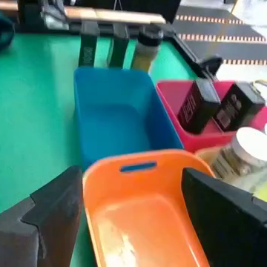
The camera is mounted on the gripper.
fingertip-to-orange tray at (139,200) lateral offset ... 24 mm to the right
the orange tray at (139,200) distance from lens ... 314 mm
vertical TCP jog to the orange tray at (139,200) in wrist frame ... 135 mm down
